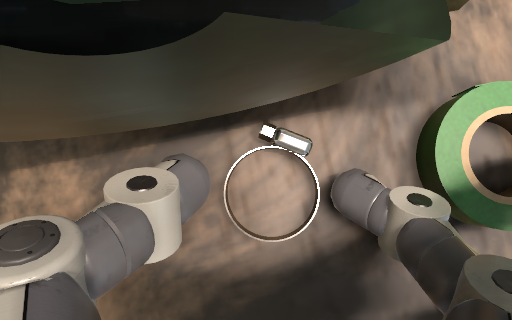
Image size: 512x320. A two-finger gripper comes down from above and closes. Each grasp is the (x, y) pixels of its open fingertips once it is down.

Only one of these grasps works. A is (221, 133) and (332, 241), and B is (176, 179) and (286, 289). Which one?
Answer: A

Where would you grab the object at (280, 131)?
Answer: [[270, 100], [279, 265]]

